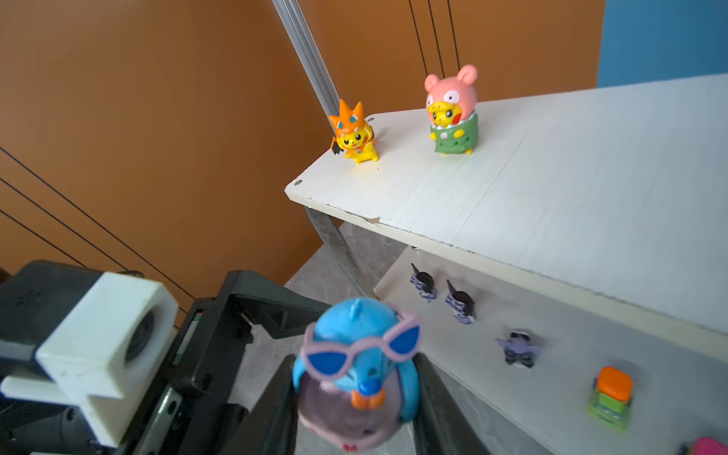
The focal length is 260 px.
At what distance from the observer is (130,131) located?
511 mm

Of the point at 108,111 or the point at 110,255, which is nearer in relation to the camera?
the point at 108,111

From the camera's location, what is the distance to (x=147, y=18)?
48.8 cm

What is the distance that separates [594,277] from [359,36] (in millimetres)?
645

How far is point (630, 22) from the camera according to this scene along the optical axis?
0.322 meters

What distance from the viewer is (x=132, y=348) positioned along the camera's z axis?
93 mm

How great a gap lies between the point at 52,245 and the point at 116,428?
24.58 inches

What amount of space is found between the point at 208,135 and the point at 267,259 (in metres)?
0.350

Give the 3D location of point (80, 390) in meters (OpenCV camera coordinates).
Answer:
(-0.097, 0.052, 0.085)

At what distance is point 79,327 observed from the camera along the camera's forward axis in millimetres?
80

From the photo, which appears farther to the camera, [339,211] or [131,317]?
[339,211]

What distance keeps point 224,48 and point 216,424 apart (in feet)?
2.287

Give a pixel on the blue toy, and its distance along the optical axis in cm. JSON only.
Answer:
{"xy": [357, 355], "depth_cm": 7.1}

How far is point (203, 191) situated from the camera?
0.620 m

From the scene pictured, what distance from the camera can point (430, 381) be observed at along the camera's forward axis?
3.11 inches

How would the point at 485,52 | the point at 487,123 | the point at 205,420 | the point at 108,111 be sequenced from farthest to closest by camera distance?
the point at 108,111 → the point at 485,52 → the point at 487,123 → the point at 205,420

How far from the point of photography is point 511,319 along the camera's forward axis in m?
0.399

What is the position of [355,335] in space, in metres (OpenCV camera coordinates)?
(-0.003, 0.029, 0.073)
